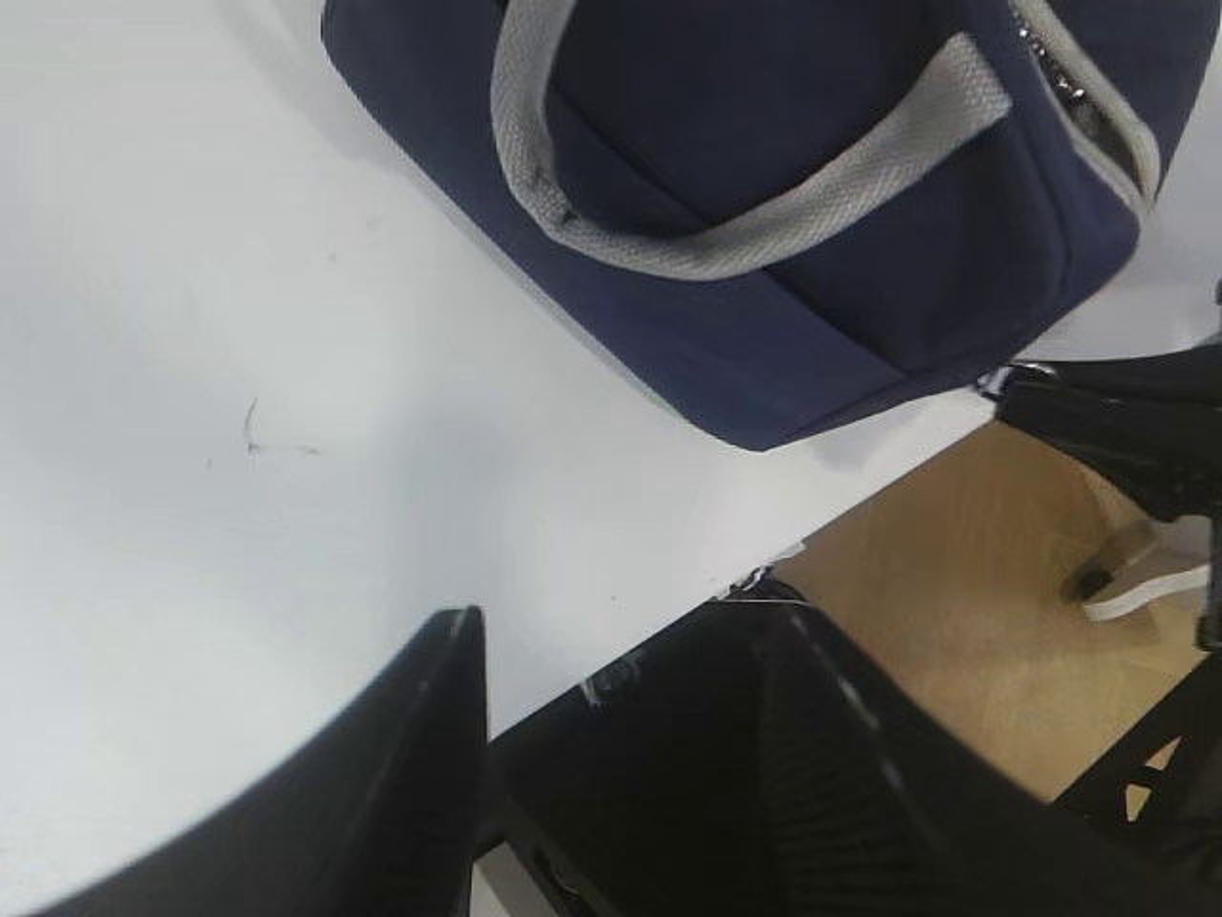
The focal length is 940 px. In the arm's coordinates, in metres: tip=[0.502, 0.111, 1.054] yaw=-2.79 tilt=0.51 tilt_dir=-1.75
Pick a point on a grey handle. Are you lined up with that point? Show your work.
Grey handle: pixel (957, 100)
Where the gripper would land: (440, 555)
Offset right in the picture ≈ 0.092 m
Offset up in the picture ≈ 0.113 m
Picture right, in the arm's axes = (cos(yaw), sin(yaw)) = (cos(-2.79), sin(-2.79)) = (-0.939, -0.344)
Picture up, in the arm's axes = (-sin(yaw), cos(yaw)) = (0.344, -0.939)
Move = offset right × picture right + offset up × picture up = 0.092 × (-0.939, -0.344) + 0.113 × (0.344, -0.939) = (-0.048, -0.138) m
Target = tip + move = (0.502, 0.111) + (-0.048, -0.138) = (0.454, -0.027) m
Length of the move = √((-0.048)² + (-0.138)²) = 0.146 m
Lined up (within 0.02 m)? 0.146 ≥ 0.02, so no
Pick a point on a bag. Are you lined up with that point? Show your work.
Bag: pixel (812, 209)
Where the gripper would land: (440, 555)
Offset right in the picture ≈ 0.075 m
Offset up in the picture ≈ 0.098 m
Picture right, in the arm's axes = (cos(yaw), sin(yaw)) = (cos(-2.79), sin(-2.79)) = (-0.939, -0.344)
Picture up, in the arm's axes = (-sin(yaw), cos(yaw)) = (0.344, -0.939)
Move = offset right × picture right + offset up × picture up = 0.075 × (-0.939, -0.344) + 0.098 × (0.344, -0.939) = (-0.037, -0.118) m
Target = tip + move = (0.502, 0.111) + (-0.037, -0.118) = (0.465, -0.007) m
Length of the move = √((-0.037)² + (-0.118)²) = 0.124 m
Lined up (within 0.02 m)? 0.124 ≥ 0.02, so no
